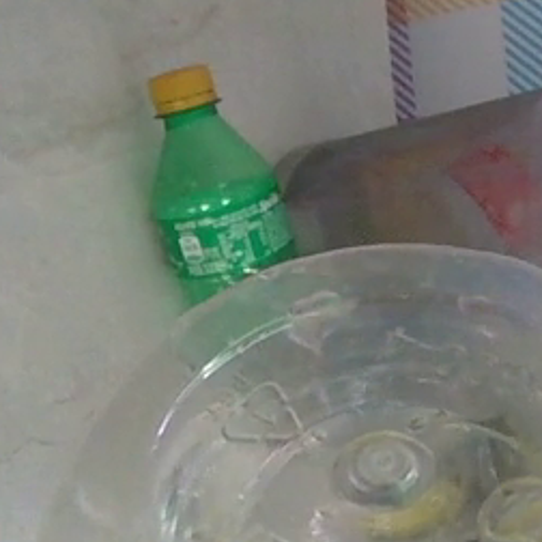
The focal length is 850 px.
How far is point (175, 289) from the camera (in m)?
0.43
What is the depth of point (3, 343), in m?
0.33
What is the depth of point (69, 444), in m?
0.36
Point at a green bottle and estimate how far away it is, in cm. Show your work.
Pixel: (218, 205)
Edges: (154, 197), (263, 159)
Apparent span = sqrt((263 - 154)^2 + (197 - 159)^2) = 115 px
Physical span ≈ 5.5 cm
Distance from the camera = focal length * physical span / apparent span = 850 * 5.5 / 115 = 40.7 cm
